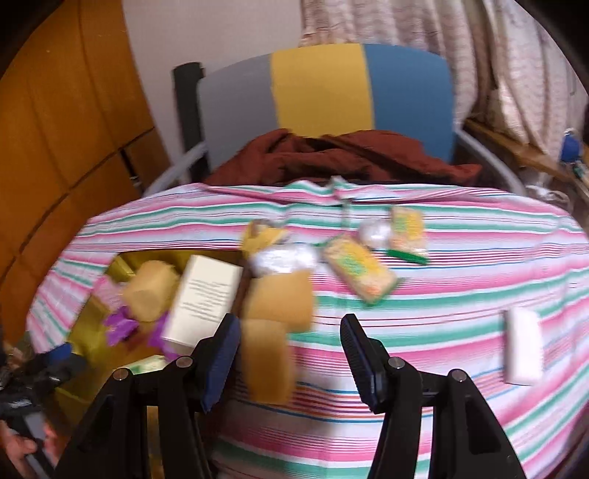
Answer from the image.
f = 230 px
the depth at the spot at pixel (400, 188)? [millimetres] Just the number. 363
For this image, determine the depth of the white bag located at (280, 258). [millimetres] Just the number. 243
the camera and the striped desk located at (441, 295) more than 400 millimeters apart? No.
Depth estimate for the yellow snack packet located at (360, 273), please. [millimetres] Just the number. 237
